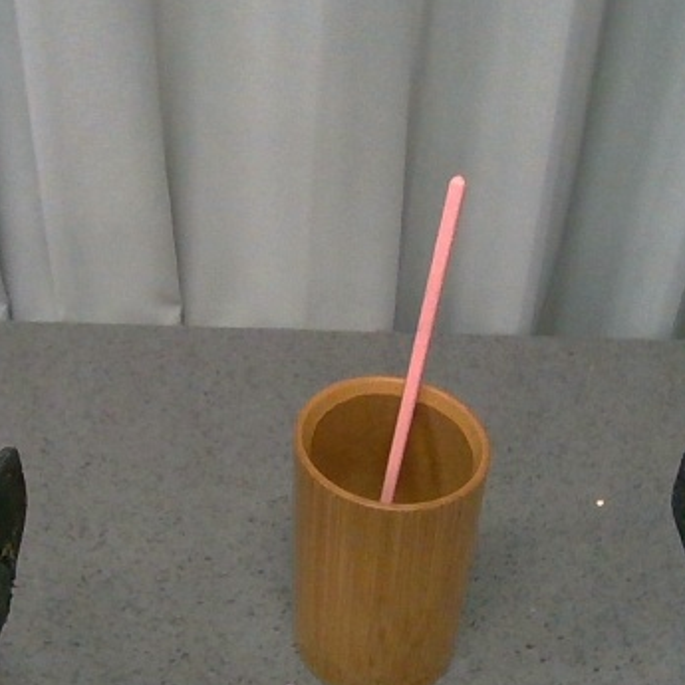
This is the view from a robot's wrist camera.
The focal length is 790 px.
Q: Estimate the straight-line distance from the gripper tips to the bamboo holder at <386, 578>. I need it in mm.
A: 241
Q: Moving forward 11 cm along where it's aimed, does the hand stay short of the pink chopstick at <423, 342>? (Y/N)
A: Y
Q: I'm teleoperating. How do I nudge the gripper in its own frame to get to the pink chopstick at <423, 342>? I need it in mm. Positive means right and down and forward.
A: (60, 125, 217)
